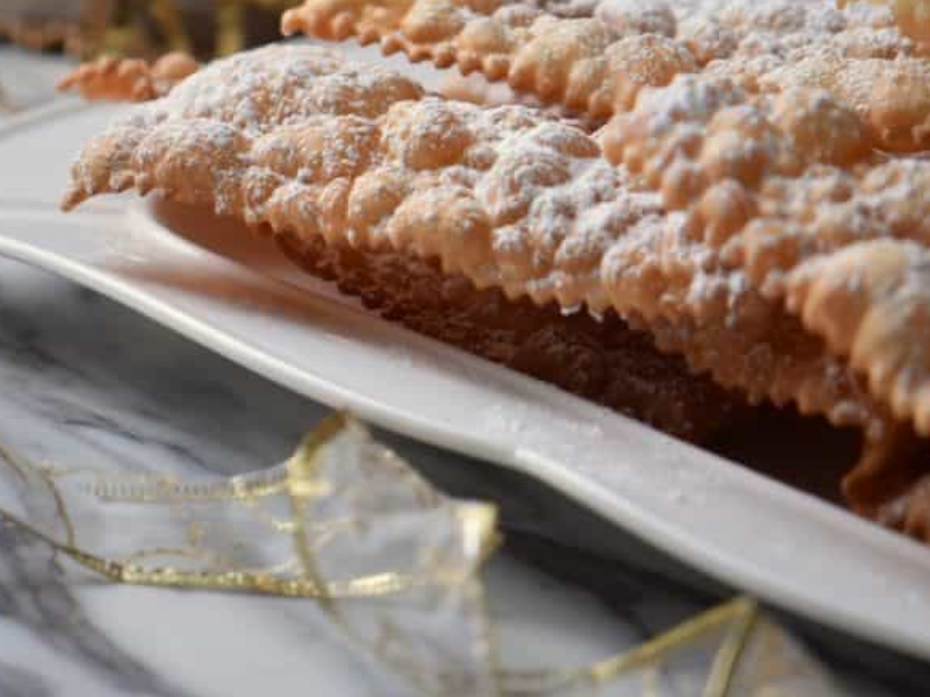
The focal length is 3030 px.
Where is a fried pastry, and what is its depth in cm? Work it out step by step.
Location: (457, 208)
Endpoints: (149, 104), (870, 405)
Apparent span = √((870 − 149)² + (405 − 104)²) = 781 px
Actual span ≈ 11.0 cm
Distance = focal length × actual span ÷ apparent span = 3030 × 11.0 ÷ 781 = 42.7 cm
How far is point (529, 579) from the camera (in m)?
0.425
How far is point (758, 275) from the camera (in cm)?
39.9
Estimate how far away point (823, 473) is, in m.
0.427
